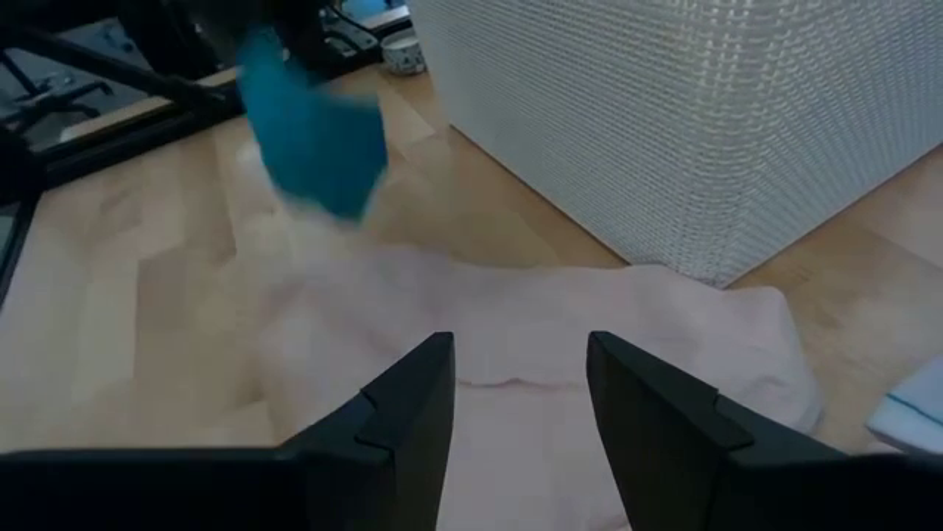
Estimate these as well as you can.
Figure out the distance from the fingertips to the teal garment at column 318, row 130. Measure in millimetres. Approximately 170 mm
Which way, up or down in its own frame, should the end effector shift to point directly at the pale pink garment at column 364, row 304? Down
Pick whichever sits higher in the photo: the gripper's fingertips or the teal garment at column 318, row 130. The teal garment at column 318, row 130
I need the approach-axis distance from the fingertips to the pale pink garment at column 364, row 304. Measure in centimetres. Approximately 22.1 cm
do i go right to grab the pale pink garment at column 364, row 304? No
